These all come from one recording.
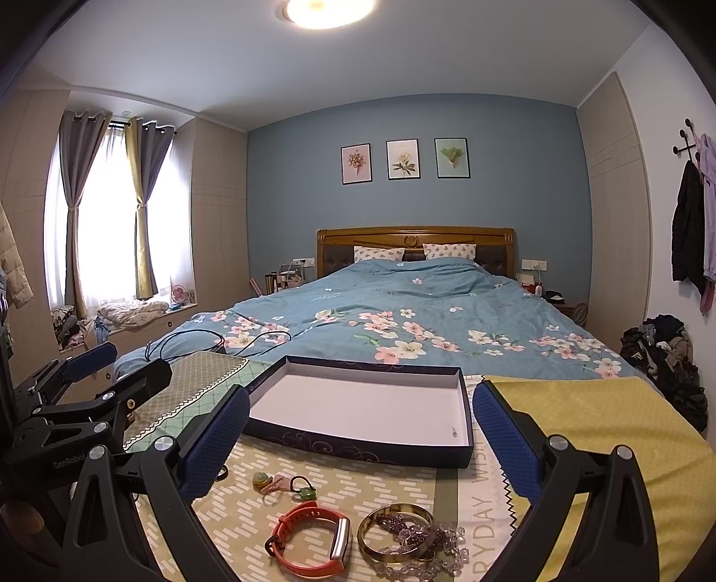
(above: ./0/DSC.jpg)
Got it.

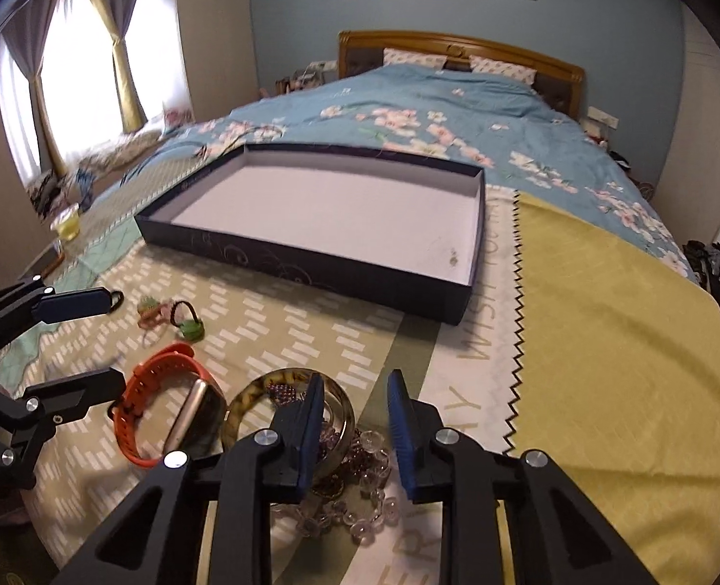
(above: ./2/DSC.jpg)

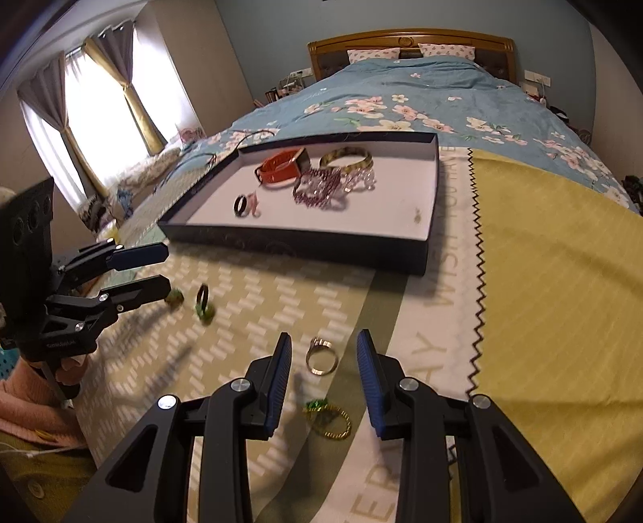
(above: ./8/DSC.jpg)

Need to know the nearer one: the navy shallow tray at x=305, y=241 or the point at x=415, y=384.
point at x=415, y=384
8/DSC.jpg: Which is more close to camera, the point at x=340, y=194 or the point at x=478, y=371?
point at x=478, y=371
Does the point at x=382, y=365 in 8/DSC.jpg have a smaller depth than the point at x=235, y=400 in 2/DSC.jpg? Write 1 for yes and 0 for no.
1
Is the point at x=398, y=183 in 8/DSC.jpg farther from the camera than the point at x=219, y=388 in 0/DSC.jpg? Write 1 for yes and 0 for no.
0
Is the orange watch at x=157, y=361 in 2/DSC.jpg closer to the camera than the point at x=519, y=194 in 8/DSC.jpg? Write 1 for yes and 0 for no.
1
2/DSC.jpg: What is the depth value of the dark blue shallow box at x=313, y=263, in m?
0.2
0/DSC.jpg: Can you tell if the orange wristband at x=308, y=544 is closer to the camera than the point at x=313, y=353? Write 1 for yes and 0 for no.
1
